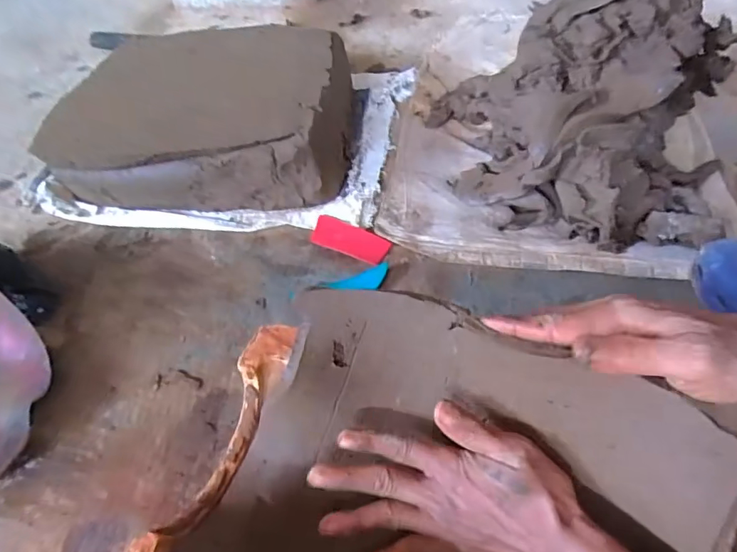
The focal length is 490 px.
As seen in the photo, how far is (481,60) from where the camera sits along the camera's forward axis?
3.141 feet

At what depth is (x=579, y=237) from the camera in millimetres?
635

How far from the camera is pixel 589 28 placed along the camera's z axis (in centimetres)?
62.2

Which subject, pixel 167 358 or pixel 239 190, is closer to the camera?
pixel 167 358

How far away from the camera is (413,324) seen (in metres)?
0.363

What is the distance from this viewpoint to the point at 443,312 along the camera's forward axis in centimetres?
35.7

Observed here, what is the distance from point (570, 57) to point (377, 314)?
0.468 m

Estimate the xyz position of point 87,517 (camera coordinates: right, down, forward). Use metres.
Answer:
(-0.258, 0.222, 0.454)

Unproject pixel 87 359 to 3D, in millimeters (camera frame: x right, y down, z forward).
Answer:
(-316, 94, 557)

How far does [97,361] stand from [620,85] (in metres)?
0.690

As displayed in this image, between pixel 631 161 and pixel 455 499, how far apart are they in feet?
1.494

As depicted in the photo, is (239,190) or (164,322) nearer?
(164,322)

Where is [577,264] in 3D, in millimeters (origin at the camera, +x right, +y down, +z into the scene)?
(259, -15, 614)

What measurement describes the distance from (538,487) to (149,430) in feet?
1.244

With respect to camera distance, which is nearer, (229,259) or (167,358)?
(167,358)

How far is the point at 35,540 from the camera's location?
0.442 m

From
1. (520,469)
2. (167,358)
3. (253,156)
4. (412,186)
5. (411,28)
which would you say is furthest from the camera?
(411,28)

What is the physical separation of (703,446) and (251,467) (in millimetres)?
305

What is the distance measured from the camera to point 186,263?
2.149 feet

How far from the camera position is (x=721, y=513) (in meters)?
0.283

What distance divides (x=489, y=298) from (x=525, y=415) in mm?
254

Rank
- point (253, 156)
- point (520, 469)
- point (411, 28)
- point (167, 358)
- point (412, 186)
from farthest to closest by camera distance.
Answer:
point (411, 28) → point (412, 186) → point (253, 156) → point (167, 358) → point (520, 469)

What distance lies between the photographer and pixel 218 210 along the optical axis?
2.321ft
